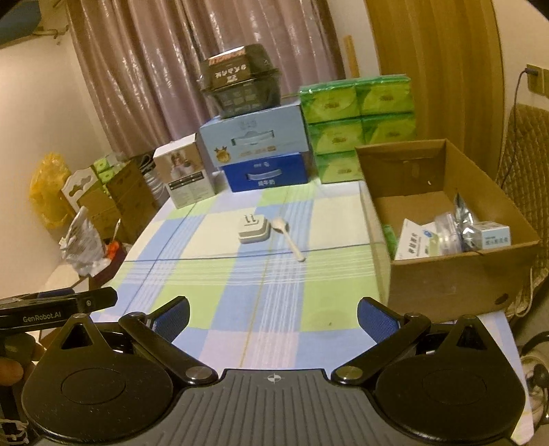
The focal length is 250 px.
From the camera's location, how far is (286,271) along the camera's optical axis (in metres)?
0.448

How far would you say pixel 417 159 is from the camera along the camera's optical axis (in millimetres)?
460

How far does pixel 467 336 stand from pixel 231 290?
0.409 m

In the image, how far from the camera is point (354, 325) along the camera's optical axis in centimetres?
32.8

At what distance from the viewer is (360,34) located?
0.648 metres

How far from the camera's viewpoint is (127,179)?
128.0 centimetres

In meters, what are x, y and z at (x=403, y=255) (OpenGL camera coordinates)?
(0.160, -0.022, -0.289)

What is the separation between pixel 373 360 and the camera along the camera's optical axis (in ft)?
0.200

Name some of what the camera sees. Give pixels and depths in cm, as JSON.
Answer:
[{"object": "spoon", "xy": [287, 237], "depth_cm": 50.9}, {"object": "open cardboard box", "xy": [446, 271], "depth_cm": 22.3}, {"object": "adapter", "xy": [253, 231], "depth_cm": 52.2}]

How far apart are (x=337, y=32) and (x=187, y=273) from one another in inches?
55.32

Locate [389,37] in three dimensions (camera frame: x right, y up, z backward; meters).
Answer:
(0.337, 0.581, -0.522)

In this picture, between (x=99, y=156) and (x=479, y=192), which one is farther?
(x=99, y=156)

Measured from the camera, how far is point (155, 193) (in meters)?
1.595

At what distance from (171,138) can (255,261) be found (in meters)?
1.527

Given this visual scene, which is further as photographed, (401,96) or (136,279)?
(136,279)

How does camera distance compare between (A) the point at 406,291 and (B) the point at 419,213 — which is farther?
(B) the point at 419,213

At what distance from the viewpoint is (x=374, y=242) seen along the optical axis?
36.0cm

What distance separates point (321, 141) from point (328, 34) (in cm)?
108.7
